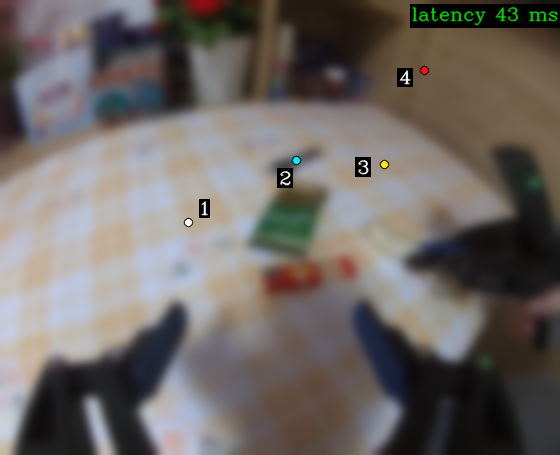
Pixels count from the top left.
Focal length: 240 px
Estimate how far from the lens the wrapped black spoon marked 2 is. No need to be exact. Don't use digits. thirty-four centimetres
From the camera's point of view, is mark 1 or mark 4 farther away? mark 4
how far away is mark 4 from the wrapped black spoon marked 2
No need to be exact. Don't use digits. sixty-nine centimetres
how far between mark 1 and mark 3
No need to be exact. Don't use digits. thirty-three centimetres
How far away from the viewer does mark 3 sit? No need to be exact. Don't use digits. thirty-nine centimetres
